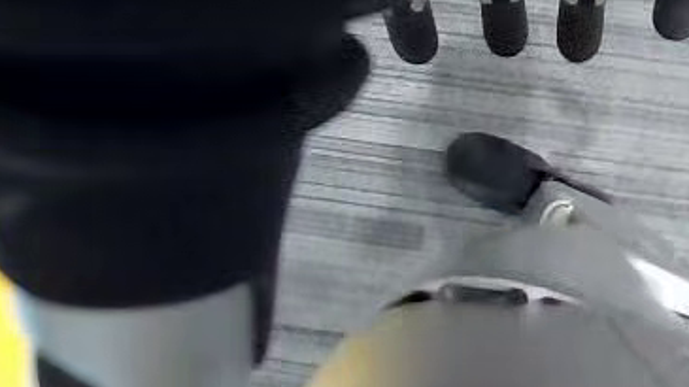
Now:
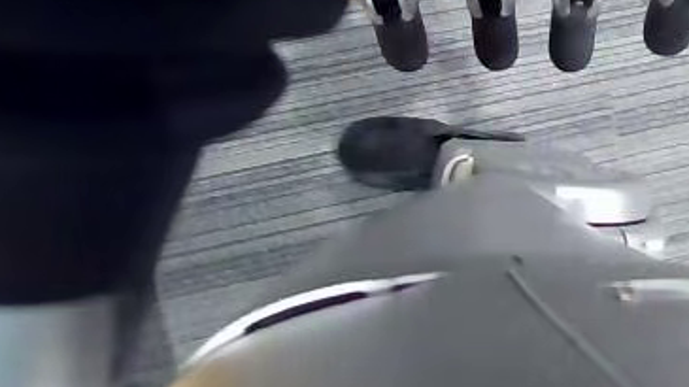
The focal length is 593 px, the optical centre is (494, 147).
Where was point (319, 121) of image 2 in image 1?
[438, 123]
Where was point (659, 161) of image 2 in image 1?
out of view
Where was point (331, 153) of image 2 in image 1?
[439, 153]
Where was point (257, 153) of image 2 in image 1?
[375, 131]
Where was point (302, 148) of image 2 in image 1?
[417, 139]
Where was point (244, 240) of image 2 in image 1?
[336, 202]
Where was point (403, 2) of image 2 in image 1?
moved
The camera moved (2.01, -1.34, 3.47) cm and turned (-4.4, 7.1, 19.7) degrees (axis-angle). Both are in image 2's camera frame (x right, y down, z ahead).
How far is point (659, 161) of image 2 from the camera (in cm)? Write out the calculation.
In image 1: out of view, so can't triangulate
Estimated depth ≈ 59.6 cm
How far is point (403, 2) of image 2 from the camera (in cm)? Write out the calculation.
In image 1: it moved, so can't triangulate
Estimated depth ≈ 18.3 cm
